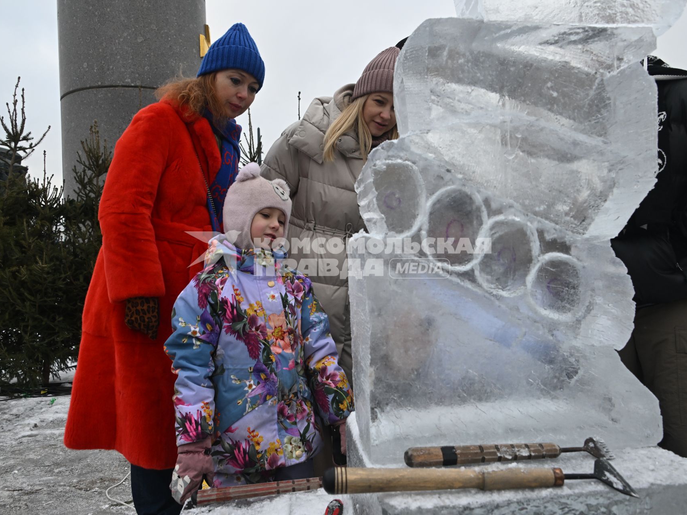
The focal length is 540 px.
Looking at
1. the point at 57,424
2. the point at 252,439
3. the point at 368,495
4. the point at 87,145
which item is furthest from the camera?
the point at 87,145

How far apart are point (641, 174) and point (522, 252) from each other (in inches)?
12.9

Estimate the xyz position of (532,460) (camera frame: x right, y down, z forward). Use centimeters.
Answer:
(40, 44, 117)

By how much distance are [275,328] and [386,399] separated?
0.57 m

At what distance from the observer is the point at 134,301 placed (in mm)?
1837

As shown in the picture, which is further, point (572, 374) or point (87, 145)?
point (87, 145)

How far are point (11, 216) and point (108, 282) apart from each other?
3.45m

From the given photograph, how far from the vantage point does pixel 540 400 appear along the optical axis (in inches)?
51.4

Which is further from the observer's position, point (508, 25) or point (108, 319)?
point (108, 319)

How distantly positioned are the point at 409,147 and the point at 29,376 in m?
4.21

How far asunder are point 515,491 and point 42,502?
2.51 metres

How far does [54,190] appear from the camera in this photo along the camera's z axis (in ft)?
15.4

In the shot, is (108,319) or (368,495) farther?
(108,319)

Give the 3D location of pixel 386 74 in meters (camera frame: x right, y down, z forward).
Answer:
(0.17, -0.71, 2.11)

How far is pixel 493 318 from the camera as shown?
51.2 inches

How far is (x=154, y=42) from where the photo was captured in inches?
182

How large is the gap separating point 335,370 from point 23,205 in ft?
13.2

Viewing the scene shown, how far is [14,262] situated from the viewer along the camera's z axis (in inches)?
173

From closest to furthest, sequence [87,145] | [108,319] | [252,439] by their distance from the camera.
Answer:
[252,439] < [108,319] < [87,145]

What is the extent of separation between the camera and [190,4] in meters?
4.68

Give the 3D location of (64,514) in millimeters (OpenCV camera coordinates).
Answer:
(-1308, 1205, 2527)

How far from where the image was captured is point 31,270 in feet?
14.1

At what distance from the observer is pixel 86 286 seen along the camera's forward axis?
4.40 m
